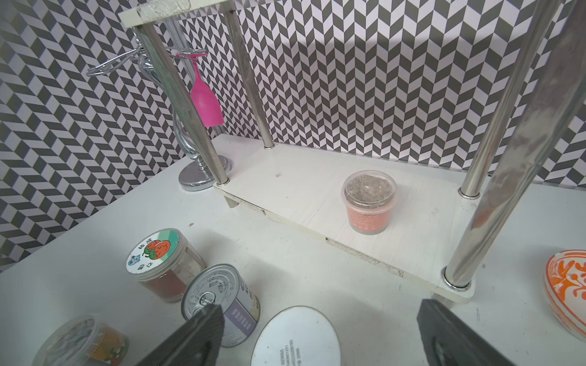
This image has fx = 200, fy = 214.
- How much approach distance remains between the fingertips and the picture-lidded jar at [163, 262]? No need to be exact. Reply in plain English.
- That'd be 0.15 m.
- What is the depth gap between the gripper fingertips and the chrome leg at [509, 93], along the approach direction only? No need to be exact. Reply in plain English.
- 0.20 m from the fingertips.
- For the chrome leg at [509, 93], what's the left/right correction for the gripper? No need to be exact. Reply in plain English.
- Should be 0.22 m right.
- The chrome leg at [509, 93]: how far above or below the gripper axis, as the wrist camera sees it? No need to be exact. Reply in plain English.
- The chrome leg at [509, 93] is 0.08 m up.
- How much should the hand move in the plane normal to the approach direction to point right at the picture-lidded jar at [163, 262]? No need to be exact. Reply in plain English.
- Shift 0.21 m left and 0.13 m down.
